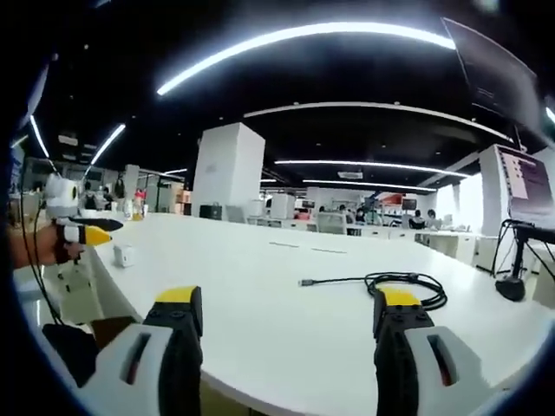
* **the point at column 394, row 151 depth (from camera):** 151.9 inches
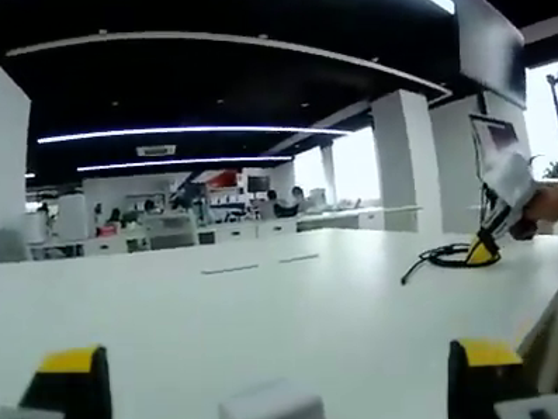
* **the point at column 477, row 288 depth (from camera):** 12.8 inches
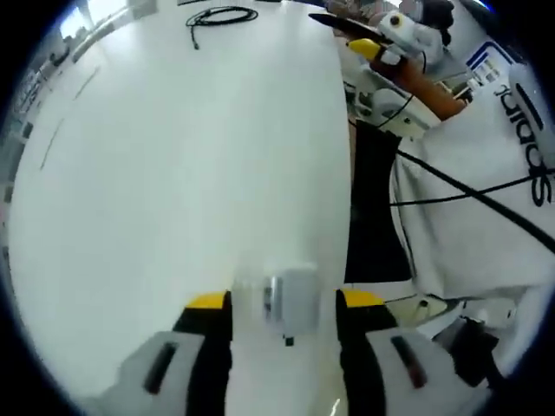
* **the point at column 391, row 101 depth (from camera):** 13.3 inches
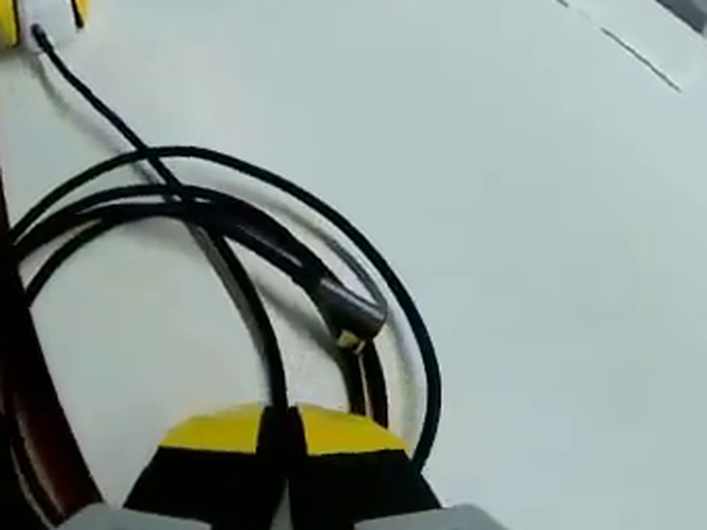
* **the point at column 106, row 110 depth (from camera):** 6.9 inches
